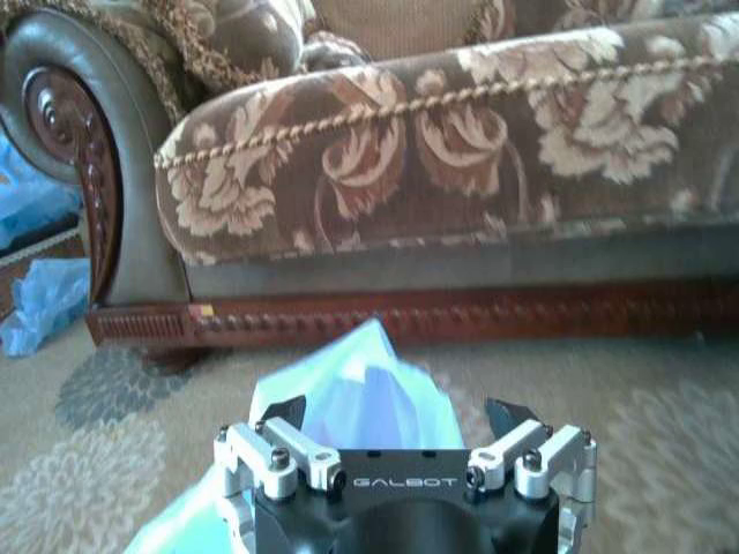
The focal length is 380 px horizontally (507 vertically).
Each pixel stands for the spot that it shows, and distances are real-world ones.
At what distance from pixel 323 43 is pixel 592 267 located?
0.85m

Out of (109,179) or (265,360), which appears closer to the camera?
(109,179)

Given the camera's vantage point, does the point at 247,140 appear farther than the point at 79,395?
No

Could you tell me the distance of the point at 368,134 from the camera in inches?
23.03

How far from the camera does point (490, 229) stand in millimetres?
588

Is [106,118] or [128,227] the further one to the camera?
[128,227]

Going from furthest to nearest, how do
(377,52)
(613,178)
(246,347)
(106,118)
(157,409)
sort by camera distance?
(377,52) > (246,347) > (157,409) > (106,118) > (613,178)

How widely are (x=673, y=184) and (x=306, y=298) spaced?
0.63 metres

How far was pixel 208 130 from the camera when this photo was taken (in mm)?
632

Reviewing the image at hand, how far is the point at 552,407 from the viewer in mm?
708

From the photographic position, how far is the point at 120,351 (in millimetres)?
1020

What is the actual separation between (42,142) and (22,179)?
648 millimetres

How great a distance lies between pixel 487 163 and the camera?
1.855 feet

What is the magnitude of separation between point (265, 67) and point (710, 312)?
36.02 inches

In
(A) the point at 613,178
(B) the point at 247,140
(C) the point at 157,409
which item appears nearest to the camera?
(A) the point at 613,178

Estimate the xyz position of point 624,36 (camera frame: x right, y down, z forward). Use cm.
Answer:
(36.8, -27.2, 54.5)

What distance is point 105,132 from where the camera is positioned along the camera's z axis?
27.40 inches

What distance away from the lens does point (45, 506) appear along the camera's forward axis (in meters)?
0.68

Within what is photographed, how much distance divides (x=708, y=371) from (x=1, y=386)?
1.65m

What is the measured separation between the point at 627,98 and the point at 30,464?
3.883ft

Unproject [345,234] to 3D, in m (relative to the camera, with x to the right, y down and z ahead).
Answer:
(-0.045, -0.061, 0.626)

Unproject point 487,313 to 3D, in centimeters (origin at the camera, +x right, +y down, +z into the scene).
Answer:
(22.2, 4.3, 72.6)

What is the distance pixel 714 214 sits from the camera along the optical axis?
1.780ft
